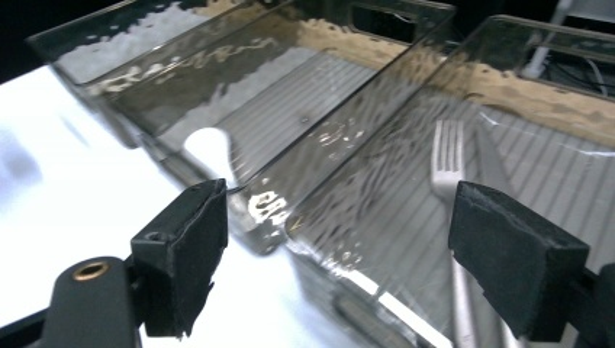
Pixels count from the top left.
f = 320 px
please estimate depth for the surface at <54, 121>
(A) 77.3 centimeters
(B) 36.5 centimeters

B

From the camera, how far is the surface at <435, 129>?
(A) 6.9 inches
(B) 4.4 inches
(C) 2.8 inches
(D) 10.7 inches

D

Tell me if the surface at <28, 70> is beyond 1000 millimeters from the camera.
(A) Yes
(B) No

B

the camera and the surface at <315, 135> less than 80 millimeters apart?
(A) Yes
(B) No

B

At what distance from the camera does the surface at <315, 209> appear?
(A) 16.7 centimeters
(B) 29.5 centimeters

A

